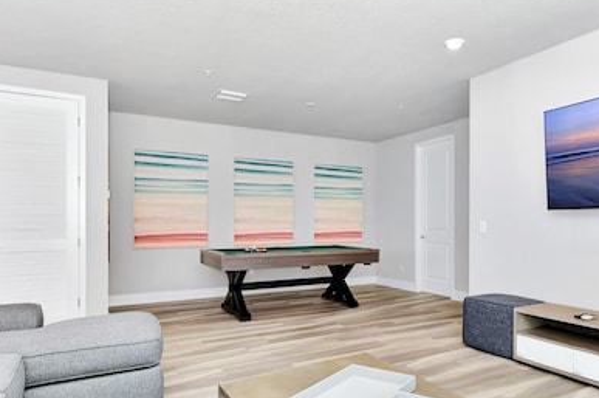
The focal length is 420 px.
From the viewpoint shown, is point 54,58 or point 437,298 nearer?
point 54,58

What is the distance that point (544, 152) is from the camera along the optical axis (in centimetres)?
340

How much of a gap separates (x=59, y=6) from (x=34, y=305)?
1994mm

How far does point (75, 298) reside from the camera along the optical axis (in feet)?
14.7

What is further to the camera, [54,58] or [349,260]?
[349,260]

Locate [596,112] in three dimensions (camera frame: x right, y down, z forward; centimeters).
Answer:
(226, -66, 300)

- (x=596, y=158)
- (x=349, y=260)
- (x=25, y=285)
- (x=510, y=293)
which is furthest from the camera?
(x=349, y=260)

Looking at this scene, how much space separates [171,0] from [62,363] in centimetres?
229

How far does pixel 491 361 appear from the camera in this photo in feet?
10.1

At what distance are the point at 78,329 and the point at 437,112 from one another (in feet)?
15.5

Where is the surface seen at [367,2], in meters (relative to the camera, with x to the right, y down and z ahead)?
(0.47, -1.29, 2.88)

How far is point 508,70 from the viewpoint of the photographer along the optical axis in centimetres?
380

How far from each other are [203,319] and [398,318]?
7.25ft

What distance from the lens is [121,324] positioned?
8.48 ft

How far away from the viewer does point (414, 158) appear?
22.1 feet

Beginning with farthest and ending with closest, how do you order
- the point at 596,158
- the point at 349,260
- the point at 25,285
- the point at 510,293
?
the point at 349,260 > the point at 25,285 > the point at 510,293 > the point at 596,158

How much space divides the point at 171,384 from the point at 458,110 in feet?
15.0

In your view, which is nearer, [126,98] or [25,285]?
[25,285]

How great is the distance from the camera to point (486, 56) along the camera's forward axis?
3.65 m

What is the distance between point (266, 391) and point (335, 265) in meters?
3.92

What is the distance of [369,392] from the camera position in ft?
5.06

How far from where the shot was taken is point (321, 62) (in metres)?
4.04

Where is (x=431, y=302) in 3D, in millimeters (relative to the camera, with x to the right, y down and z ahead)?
(1827, 1432, 5548)
